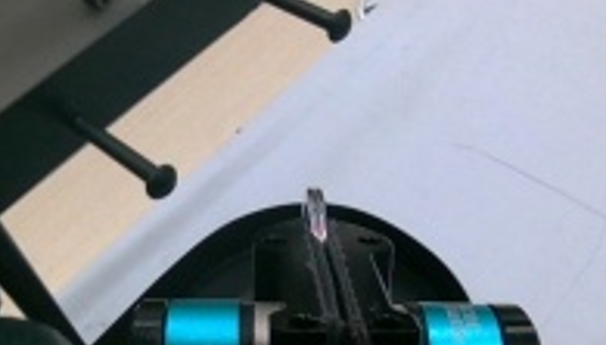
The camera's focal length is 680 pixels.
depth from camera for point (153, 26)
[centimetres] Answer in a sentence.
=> Point (153, 26) has a depth from the camera of 18.9cm.
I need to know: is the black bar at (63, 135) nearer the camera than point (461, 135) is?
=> Yes
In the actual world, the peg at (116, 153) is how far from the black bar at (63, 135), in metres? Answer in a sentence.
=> The straight-line distance between the peg at (116, 153) and the black bar at (63, 135) is 0.025m.
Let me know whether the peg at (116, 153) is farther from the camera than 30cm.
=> No
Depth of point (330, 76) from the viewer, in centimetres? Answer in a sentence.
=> Relative to the camera, point (330, 76) sits at a depth of 44.4cm.
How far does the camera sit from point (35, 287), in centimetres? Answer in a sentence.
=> From the viewpoint of this photo, point (35, 287) is 21.4cm away.
